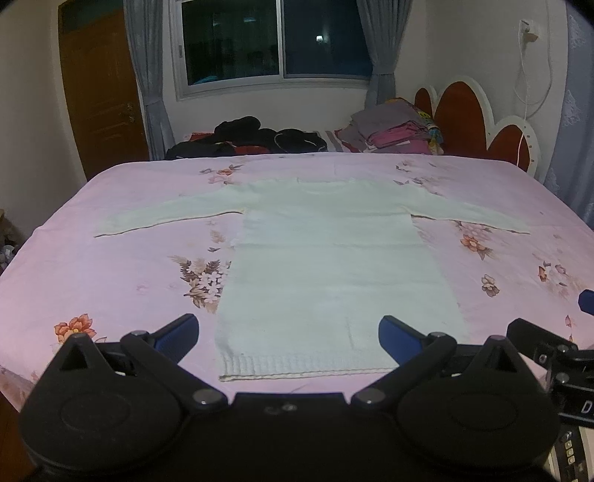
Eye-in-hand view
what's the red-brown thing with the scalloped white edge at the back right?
a headboard
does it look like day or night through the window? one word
night
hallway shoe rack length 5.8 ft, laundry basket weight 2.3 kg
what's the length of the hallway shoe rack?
The hallway shoe rack is 5.8 ft long.
Give me the depth of the pink floral bedsheet seen at (x=111, y=267). [mm] Reply in plain English.
Looking through the camera, the pink floral bedsheet seen at (x=111, y=267) is about 459 mm away.
What depth does the camera see point (x=449, y=243) at? [mm] Reply in plain English.
In this image, the depth of point (x=449, y=243) is roughly 512 mm.
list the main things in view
bed, sweater, curtains, window, door, piled clothes, headboard, black gripper
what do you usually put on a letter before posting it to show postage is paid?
a stamp
